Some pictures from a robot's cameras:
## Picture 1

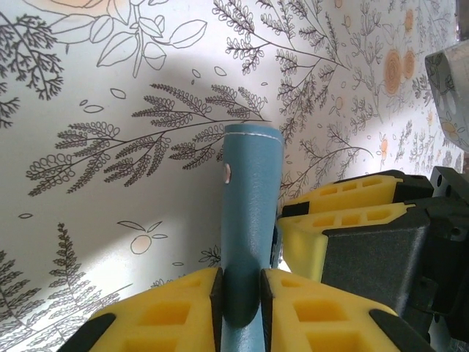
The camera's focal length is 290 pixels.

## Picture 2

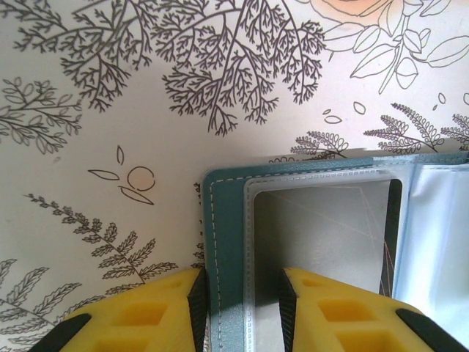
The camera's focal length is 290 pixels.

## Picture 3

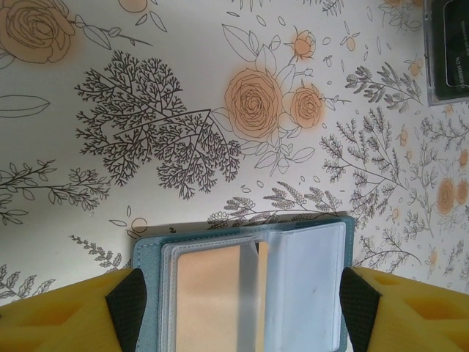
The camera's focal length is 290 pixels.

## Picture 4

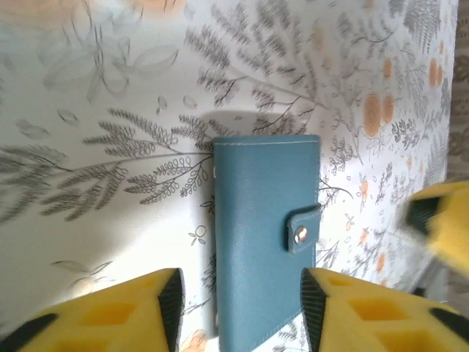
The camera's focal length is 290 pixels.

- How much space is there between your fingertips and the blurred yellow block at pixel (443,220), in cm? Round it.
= 10
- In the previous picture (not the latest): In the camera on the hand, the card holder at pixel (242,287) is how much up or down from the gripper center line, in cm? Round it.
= down: 5
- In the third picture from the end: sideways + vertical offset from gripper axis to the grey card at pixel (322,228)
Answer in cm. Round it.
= right: 3, then up: 1
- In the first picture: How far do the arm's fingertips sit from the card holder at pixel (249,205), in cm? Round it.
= 3
